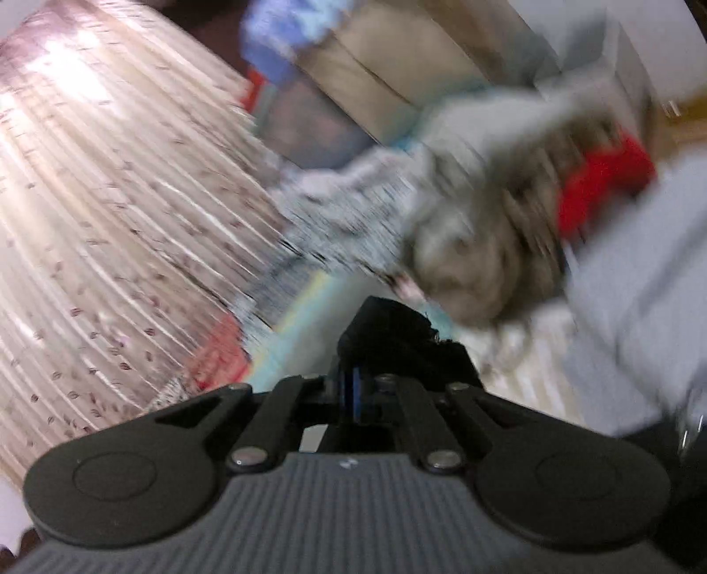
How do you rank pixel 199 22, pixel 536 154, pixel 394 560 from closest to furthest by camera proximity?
1. pixel 394 560
2. pixel 536 154
3. pixel 199 22

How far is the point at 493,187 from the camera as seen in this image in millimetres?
240

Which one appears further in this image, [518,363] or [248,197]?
[248,197]

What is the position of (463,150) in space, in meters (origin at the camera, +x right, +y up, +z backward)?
(0.090, 0.104, -0.232)

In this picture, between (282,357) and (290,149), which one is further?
(290,149)

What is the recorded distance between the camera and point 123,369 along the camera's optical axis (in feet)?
3.419

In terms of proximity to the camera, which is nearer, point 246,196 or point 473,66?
point 473,66

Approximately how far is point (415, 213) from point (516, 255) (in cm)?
12.8

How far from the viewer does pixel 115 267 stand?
1.026 meters

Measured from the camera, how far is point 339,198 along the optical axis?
30.15 inches

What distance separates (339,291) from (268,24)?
56.0 cm

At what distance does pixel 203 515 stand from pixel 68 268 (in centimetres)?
138.7

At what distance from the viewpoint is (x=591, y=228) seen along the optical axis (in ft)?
0.749

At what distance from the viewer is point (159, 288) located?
1111 millimetres

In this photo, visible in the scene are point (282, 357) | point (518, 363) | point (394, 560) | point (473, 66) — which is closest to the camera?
point (394, 560)

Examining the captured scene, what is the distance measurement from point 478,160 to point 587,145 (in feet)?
0.392

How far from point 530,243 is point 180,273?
119.8 centimetres

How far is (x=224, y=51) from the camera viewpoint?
114.7 cm

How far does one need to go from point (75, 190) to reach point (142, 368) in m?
0.758

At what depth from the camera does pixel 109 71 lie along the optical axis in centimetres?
92.8

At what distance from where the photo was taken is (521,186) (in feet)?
0.774

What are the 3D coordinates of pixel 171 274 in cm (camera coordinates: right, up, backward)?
(-66.9, 3.6, -113.2)

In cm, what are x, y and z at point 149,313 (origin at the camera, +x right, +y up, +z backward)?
(-75.9, -11.4, -109.8)
